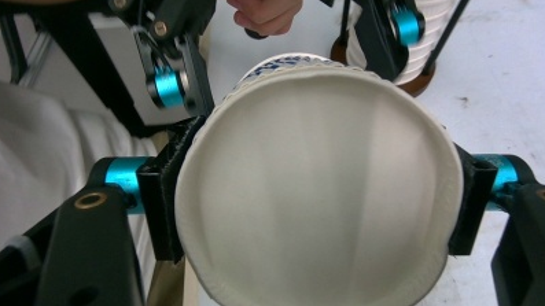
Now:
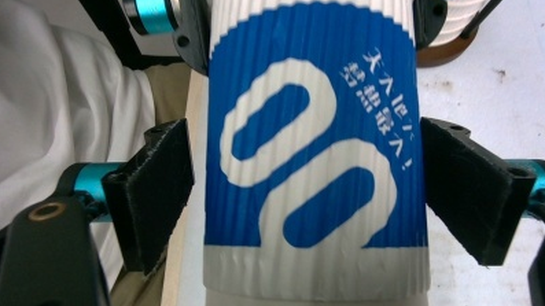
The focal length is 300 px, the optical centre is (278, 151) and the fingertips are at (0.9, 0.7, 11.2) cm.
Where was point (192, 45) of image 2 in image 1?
[198, 106]
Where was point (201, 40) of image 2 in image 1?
[204, 101]
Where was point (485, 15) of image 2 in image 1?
[437, 54]
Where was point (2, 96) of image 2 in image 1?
[29, 174]
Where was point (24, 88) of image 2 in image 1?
[46, 166]
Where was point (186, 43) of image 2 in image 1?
[193, 106]
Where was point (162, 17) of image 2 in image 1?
[175, 93]
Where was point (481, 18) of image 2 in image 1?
[434, 57]
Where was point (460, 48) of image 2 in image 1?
[423, 84]
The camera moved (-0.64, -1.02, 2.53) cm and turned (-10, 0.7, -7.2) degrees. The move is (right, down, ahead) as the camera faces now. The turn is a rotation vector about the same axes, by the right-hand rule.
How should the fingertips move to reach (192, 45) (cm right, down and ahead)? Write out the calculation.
Match in image 1: (198, 106)
Lens distortion: small
With the camera's turn undone = (198, 106) rotated by (10, -0.7, 7.2) degrees = (200, 40)
Shift in x = 200 - 192 = 8 px, too small to triangulate
Depth by eye ≈ 9.4 cm
Right of the camera = (x - centre x) * depth / focal length = (192 - 278) * 9.4 / 300 = -2.7 cm
Down from the camera = (y - centre y) * depth / focal length = (45 - 151) * 9.4 / 300 = -3.3 cm
Offset = (right, down, depth) - fingertips = (-2.7, -3.3, 9.4) - (0.9, 0.7, 11.2) = (-3.6, -4.0, -1.8) cm
Between the fingers? no
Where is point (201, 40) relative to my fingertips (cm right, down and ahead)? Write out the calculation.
Match in image 1: (204, 101)
Lens distortion: small
With the camera's turn undone = (204, 101) rotated by (10, -0.7, 7.2) degrees = (207, 35)
Shift in x = 207 - 201 = 6 px, too small to triangulate
Depth by eye ≈ 9.6 cm
Right of the camera = (x - centre x) * depth / focal length = (201 - 278) * 9.6 / 300 = -2.5 cm
Down from the camera = (y - centre y) * depth / focal length = (40 - 151) * 9.6 / 300 = -3.6 cm
Offset = (right, down, depth) - fingertips = (-2.5, -3.6, 9.6) - (0.9, 0.7, 11.2) = (-3.4, -4.3, -1.6) cm
Between the fingers? no
